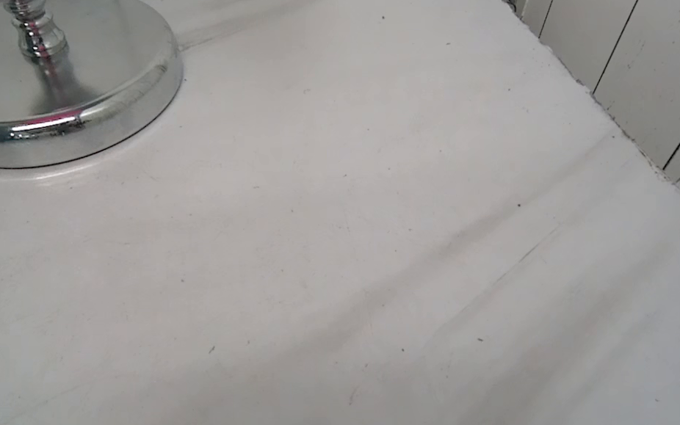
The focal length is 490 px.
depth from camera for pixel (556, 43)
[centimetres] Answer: approximately 37.7 centimeters
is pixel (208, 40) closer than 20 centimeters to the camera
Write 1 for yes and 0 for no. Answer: 0
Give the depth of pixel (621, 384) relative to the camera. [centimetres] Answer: approximately 19.4 centimeters
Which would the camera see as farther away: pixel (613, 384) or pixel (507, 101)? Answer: pixel (507, 101)
